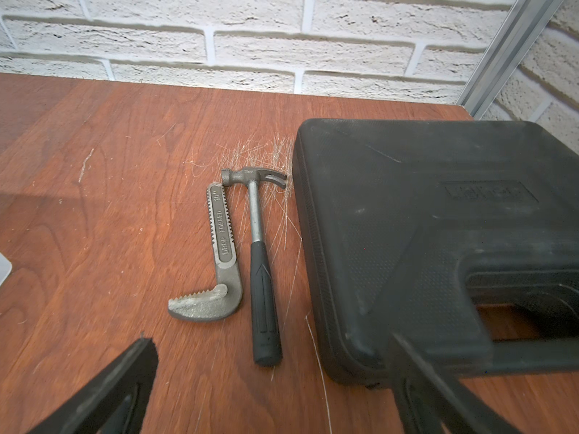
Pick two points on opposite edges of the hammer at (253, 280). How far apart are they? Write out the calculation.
Physical span ≈ 15.3 cm
Endpoints: (253, 167), (253, 359)
Span in pixels = 359 − 167 = 192 px
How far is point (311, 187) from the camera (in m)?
0.169
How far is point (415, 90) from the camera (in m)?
0.407
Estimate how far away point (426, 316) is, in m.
0.117
